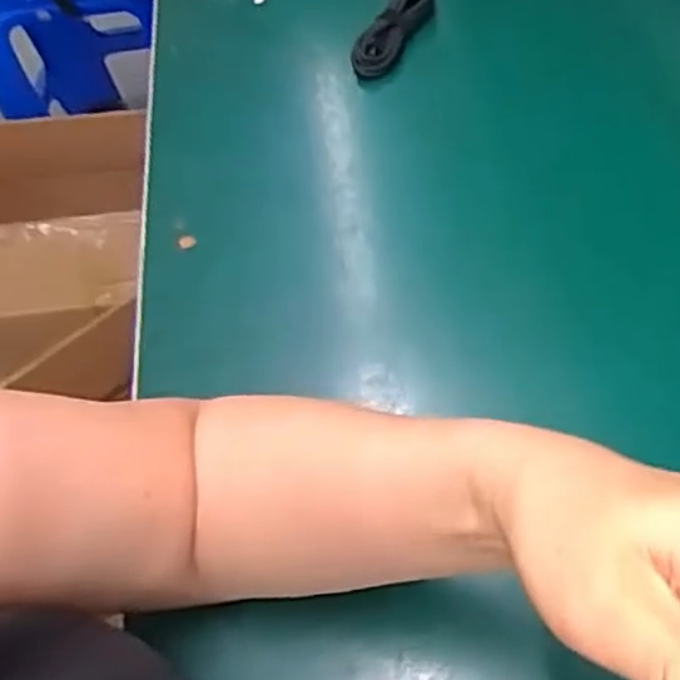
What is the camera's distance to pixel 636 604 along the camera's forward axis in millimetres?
195

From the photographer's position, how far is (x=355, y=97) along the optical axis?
671 mm

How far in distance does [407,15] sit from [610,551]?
539mm

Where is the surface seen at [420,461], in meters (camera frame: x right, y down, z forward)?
(0.031, 0.041, 0.287)

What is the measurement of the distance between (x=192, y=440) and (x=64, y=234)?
2.510 ft

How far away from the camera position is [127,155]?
1.197 metres

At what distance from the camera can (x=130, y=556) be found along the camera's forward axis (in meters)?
0.343

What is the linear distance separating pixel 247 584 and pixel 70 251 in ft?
2.634

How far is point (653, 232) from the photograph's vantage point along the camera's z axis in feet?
1.991

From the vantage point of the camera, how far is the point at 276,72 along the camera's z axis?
2.257 feet

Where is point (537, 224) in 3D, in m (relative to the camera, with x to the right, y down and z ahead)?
(0.169, -0.099, 0.647)

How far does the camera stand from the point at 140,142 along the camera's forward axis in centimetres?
117.2

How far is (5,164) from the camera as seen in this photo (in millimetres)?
1219

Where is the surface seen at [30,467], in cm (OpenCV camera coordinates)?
(-9.9, 4.0, 30.7)

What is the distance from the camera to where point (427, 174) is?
0.673m

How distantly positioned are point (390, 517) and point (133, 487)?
103mm
